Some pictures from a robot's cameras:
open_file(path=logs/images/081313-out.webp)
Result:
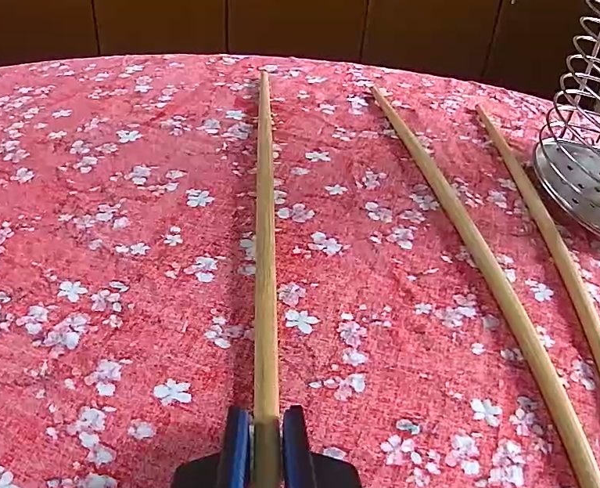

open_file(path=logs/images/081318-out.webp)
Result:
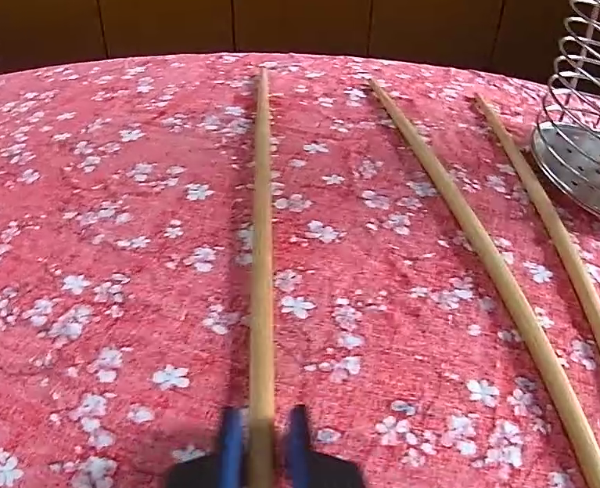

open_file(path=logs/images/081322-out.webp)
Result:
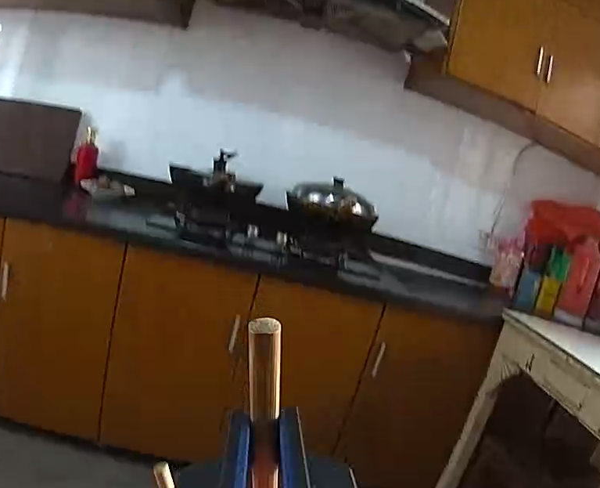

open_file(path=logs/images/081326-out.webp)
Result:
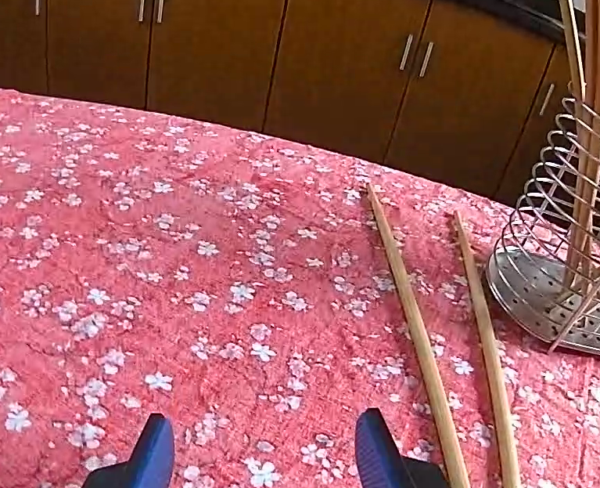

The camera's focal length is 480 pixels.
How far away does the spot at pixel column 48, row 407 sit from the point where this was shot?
I'd estimate 0.154 m.
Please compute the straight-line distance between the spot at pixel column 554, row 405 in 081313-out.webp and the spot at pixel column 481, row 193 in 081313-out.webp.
approx 0.111 m
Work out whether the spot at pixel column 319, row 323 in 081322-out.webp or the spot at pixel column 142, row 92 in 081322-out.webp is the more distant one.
The more distant is the spot at pixel column 142, row 92 in 081322-out.webp.
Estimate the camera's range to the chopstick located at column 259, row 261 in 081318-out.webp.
0.165 m, roughly.
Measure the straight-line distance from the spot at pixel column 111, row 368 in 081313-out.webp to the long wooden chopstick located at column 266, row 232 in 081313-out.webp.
Roughly 0.074 m.
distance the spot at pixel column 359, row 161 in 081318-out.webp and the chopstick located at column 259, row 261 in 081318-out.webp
Straight line: 0.079 m.
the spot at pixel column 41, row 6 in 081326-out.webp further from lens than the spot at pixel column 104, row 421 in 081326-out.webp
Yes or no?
Yes.
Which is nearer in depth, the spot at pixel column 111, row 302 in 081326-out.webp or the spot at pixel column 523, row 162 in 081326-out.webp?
the spot at pixel column 111, row 302 in 081326-out.webp
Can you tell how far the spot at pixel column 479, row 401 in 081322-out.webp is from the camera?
1.399 m from the camera.
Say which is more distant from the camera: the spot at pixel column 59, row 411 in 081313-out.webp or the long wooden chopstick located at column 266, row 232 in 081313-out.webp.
Looks like the long wooden chopstick located at column 266, row 232 in 081313-out.webp.
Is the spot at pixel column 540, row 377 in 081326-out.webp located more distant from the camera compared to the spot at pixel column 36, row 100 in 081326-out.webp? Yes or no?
No.
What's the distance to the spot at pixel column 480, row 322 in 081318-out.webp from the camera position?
I'd estimate 0.155 m.
